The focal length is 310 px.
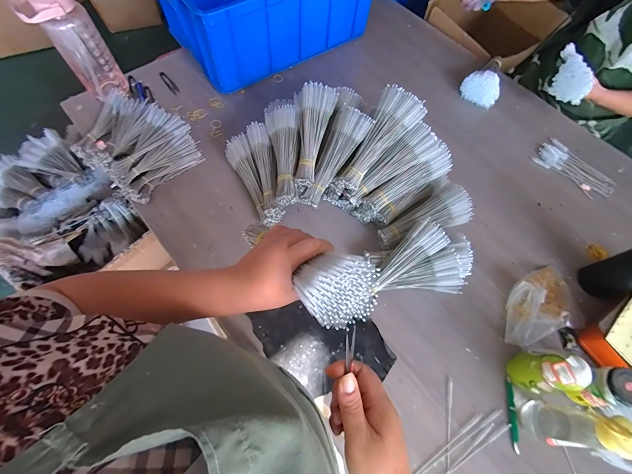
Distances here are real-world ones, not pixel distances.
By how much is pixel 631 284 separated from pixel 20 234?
1765 mm

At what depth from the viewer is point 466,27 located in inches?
56.92

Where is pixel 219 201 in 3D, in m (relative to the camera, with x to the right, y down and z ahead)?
(-0.254, -0.093, 0.802)

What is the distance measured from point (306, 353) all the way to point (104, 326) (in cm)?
45.7

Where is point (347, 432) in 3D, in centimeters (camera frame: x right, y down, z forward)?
(2.8, 17.5, 27.4)

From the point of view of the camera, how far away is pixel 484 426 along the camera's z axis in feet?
1.983

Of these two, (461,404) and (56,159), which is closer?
(461,404)

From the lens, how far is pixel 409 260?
676 millimetres

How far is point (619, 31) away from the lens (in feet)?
2.956

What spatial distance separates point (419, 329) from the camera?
2.227ft

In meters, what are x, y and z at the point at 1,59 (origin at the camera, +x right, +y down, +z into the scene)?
(-1.839, -1.041, 1.792)

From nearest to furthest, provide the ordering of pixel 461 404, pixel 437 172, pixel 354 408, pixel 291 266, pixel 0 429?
pixel 0 429
pixel 354 408
pixel 291 266
pixel 461 404
pixel 437 172

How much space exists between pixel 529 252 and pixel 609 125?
726 millimetres

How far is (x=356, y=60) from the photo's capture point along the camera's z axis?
1047 mm

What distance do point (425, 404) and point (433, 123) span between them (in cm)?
81.2

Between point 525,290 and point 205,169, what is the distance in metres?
0.851

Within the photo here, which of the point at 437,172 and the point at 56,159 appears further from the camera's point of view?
the point at 56,159

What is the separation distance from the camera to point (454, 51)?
1.086 meters

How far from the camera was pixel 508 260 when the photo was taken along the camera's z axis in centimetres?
76.3

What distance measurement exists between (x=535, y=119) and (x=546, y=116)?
47mm

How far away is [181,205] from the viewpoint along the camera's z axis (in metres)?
0.793

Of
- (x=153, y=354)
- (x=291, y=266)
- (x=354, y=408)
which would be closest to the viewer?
(x=153, y=354)

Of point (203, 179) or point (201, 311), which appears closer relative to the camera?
point (201, 311)
